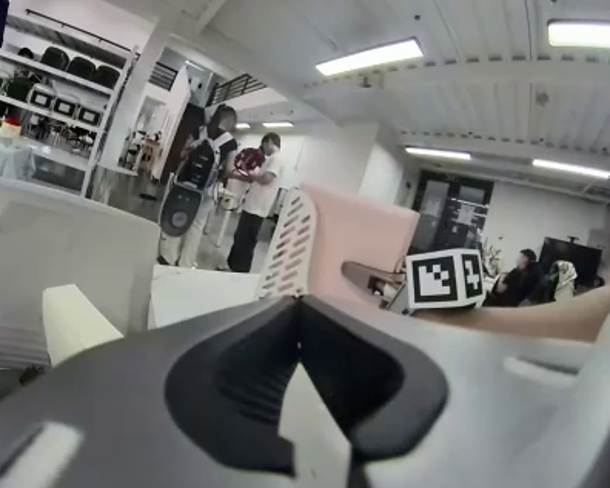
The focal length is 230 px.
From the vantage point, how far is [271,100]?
4.082 metres

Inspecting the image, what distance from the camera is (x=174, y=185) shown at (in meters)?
1.758

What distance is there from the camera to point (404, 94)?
277.4 centimetres

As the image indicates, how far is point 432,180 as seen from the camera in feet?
16.426

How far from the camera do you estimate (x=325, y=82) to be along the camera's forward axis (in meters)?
3.064

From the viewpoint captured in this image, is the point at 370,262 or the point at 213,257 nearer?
the point at 370,262

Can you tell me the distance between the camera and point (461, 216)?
4.623 m

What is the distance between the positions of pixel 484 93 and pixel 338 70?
1.873 meters

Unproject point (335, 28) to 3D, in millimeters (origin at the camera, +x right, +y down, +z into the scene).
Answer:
(370, -2270, 1808)

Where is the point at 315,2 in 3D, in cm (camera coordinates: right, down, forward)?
(14.0, -227.7, 147.2)

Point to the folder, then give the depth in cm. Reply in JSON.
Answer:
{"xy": [358, 240], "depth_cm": 39.0}

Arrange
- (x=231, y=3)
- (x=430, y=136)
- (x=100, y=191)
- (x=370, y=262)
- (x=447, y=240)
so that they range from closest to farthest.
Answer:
(x=370, y=262), (x=231, y=3), (x=100, y=191), (x=430, y=136), (x=447, y=240)

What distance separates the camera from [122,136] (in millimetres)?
2137

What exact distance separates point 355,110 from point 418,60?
1940 millimetres

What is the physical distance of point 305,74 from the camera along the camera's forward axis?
300.8cm

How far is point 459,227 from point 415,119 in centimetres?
262.1

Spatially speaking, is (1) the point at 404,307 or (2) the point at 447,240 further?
(2) the point at 447,240

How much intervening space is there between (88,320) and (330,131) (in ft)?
16.354
